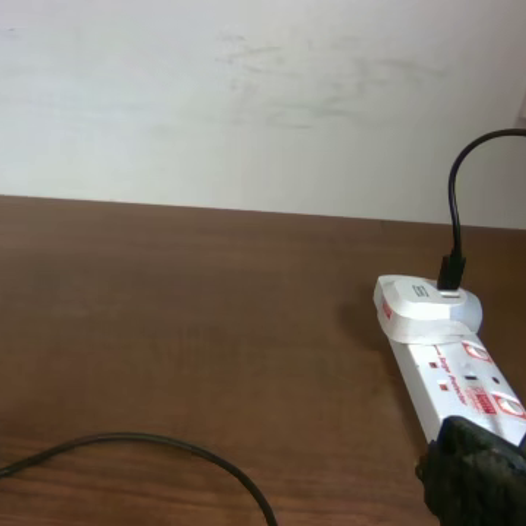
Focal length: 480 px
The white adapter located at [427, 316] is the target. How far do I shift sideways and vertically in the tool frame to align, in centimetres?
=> 15.7 to the right and 10.9 down
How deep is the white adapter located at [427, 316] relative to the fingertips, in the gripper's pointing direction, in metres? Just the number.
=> 0.227
